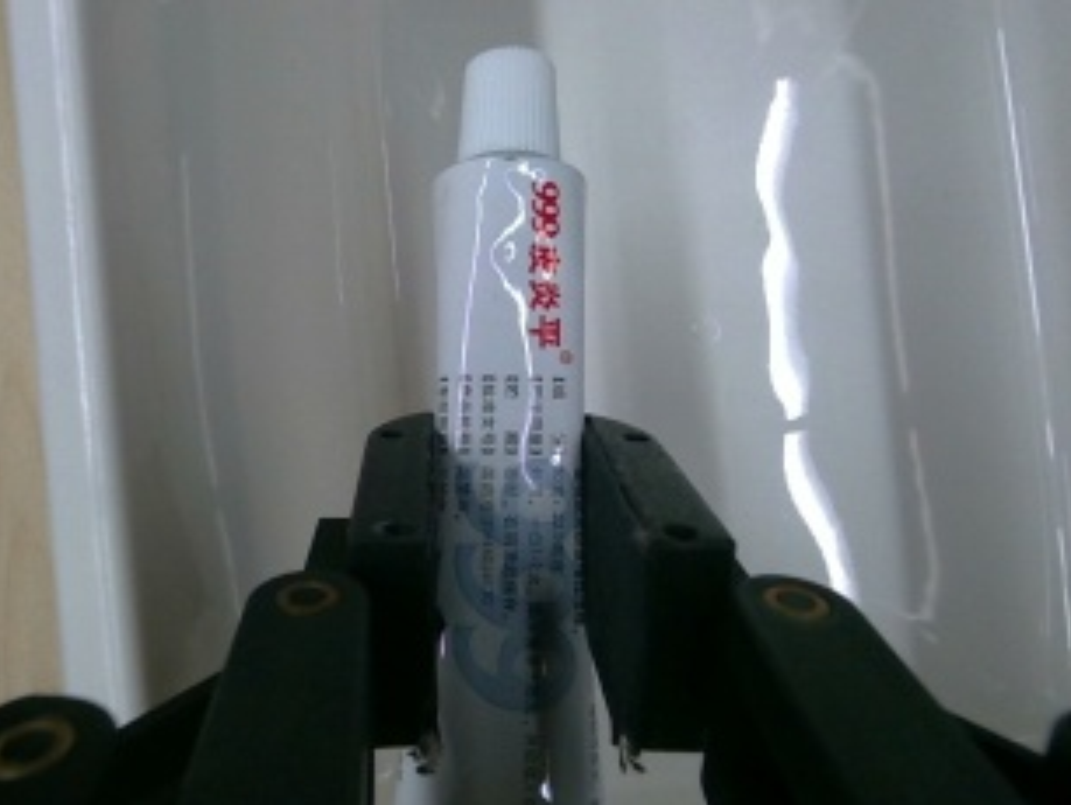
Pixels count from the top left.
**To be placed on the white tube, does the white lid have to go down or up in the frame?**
Down.

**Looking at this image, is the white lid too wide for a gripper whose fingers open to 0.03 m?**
No.

